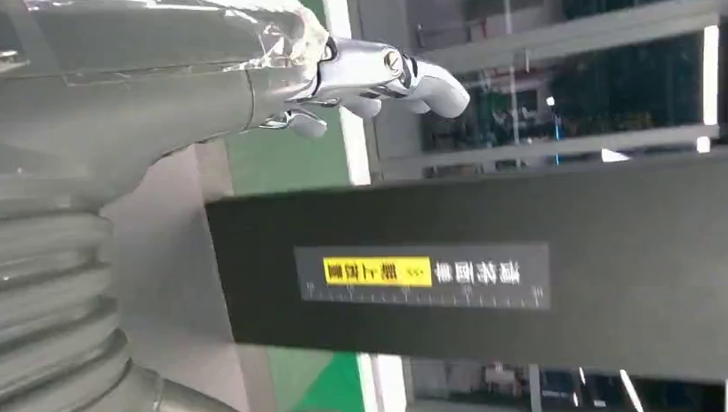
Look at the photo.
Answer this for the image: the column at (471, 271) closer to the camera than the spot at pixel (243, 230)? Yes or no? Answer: yes
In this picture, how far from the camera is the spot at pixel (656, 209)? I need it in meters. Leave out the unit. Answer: 0.201
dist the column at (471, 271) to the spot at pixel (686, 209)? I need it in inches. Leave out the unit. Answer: 4.8
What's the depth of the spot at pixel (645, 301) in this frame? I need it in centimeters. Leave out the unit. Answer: 21.1
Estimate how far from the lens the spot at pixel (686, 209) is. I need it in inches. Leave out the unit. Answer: 7.7
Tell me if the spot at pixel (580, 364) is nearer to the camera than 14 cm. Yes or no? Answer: no
